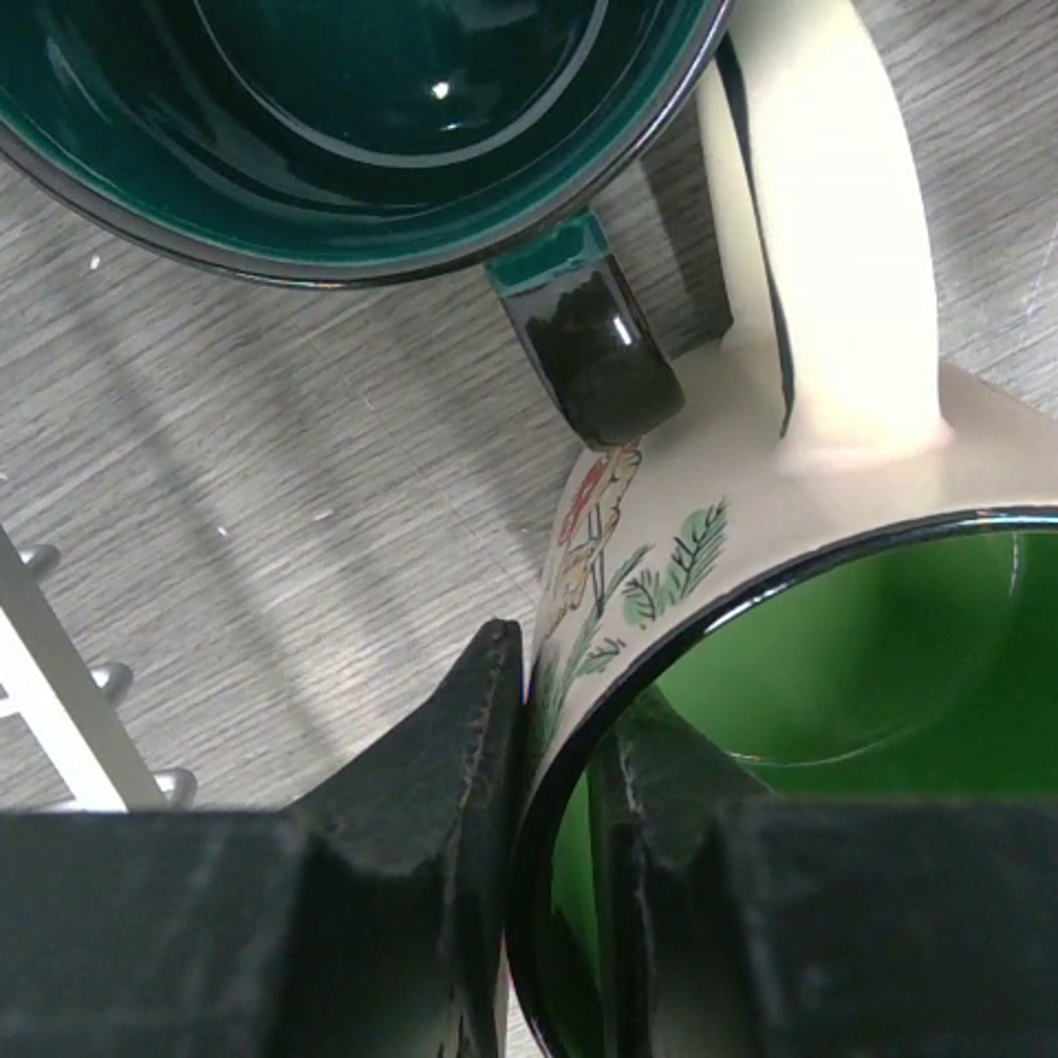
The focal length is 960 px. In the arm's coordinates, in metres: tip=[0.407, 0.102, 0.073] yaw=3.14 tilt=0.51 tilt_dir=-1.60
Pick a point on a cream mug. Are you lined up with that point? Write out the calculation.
Cream mug: at (907, 589)
Where the gripper would land: (555, 528)
Gap right in the image ≈ 0.071 m
Gap up in the image ≈ -0.008 m
Image right, in the arm's axes = (cos(yaw), sin(yaw)) = (cos(3.14), sin(3.14)) = (-1.000, 0.002)
Image up, in the arm's axes = (-sin(yaw), cos(yaw)) = (-0.002, -1.000)
Move = gap right × image right + gap up × image up = 0.071 × (-1.000, 0.002) + (-0.008) × (-0.002, -1.000) = (-0.071, 0.008) m
New position = tip + move = (0.407, 0.102) + (-0.071, 0.008) = (0.336, 0.110) m
Distance to move = √((-0.071)² + 0.008²) = 0.071 m
Lined up (within 0.02 m)? 0.071 ≥ 0.02, so no
